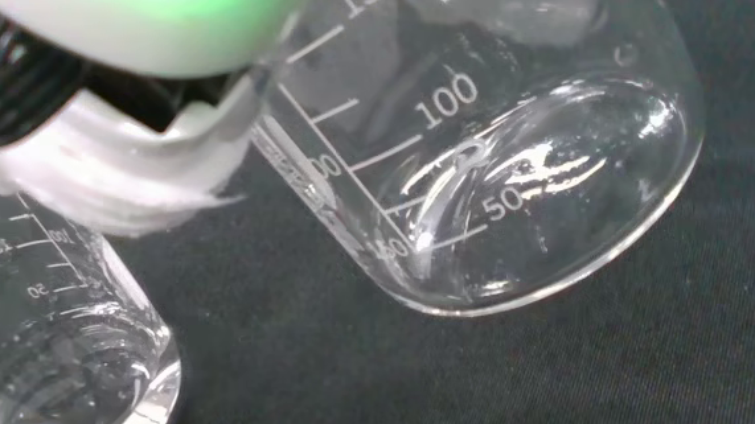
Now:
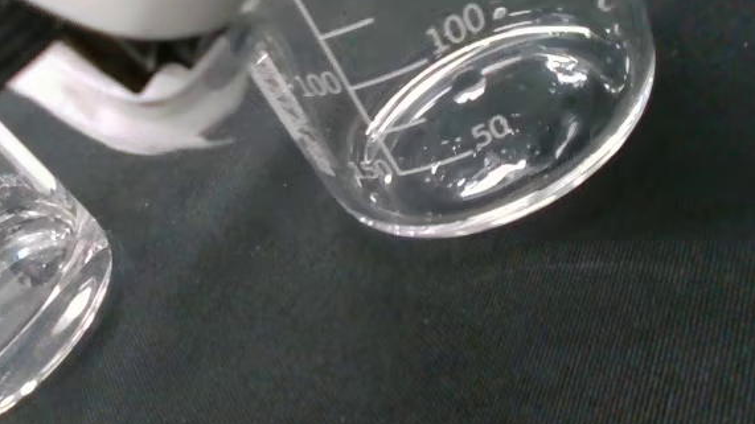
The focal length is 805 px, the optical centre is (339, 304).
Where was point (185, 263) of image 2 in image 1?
[254, 383]
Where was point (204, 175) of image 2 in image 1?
[263, 296]
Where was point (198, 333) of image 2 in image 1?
out of view
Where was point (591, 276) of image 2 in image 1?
out of view
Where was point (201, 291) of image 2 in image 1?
[273, 414]
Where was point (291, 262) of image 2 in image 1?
[358, 402]
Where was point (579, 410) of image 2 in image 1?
out of view
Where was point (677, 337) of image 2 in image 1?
out of view
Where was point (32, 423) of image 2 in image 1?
out of view
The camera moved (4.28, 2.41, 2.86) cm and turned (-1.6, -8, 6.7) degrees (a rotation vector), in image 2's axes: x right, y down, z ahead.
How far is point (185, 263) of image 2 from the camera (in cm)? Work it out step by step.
In image 1: (254, 383)
Lens distortion: small
Without the rotation = (254, 383) rotated by (1.6, 8, -6.7) degrees = (375, 363)
Disparity in x = 375 − 185 = 190 px
Pixels from centre = 375 − 339 = 36 px
Depth = (focal length × move right − pixels from centre × move ahead) / disparity = (805 × 4.28 − 36 × 2.86) / 190 = (3445.4 − 102.96) / 190 = 3342.44 / 190 = 17.6 cm
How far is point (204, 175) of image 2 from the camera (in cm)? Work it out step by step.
In image 1: (263, 296)
Lens distortion: small
Without the rotation = (263, 296) rotated by (1.6, 8, -6.7) degrees = (374, 276)
Disparity in x = 374 − 204 = 170 px
Pixels from centre = 374 − 339 = 35 px
Depth = (focal length × move right − pixels from centre × move ahead) / disparity = (805 × 4.28 − 35 × 2.86) / 170 = (3445.4 − 100.1) / 170 = 3345.3 / 170 = 19.7 cm
